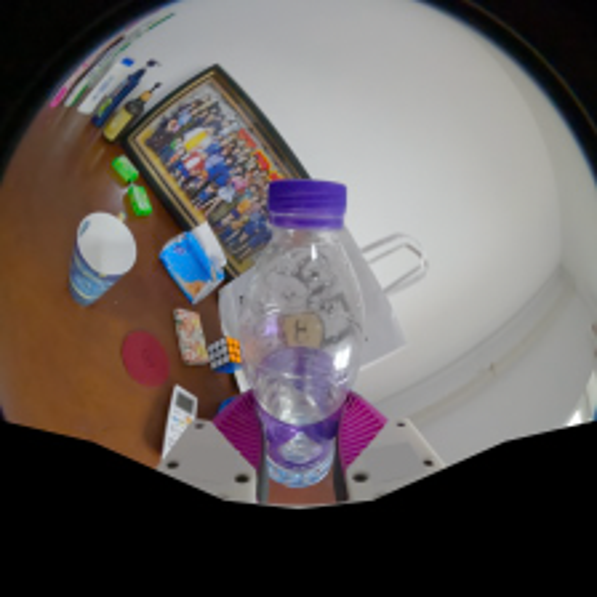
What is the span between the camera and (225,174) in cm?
50.5

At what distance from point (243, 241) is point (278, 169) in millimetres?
212

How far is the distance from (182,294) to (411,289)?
2.373ft

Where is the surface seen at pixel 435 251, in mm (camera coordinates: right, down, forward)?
(471, -157, 699)

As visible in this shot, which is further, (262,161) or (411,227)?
(411,227)

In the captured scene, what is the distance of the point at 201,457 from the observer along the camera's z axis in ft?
0.227

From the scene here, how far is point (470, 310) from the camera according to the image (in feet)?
2.760

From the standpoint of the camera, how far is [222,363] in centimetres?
40.8

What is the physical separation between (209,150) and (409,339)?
97.5 centimetres

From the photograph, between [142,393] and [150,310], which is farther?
[150,310]

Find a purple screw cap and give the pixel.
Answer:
(310, 201)

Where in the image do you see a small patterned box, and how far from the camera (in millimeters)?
(193, 337), 390 millimeters

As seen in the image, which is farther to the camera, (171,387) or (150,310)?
(150,310)

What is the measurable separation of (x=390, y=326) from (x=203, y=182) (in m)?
0.537

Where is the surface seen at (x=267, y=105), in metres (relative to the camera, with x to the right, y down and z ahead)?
(-0.086, -0.513, 0.455)

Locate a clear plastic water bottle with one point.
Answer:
(302, 321)

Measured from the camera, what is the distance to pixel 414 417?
3.156ft

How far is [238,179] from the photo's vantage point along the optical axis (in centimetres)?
52.0

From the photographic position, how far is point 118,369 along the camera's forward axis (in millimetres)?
235

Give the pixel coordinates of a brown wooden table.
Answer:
(67, 201)

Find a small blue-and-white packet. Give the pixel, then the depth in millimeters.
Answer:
(193, 257), 440 millimeters

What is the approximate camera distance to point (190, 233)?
416 millimetres

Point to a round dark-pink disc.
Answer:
(142, 350)
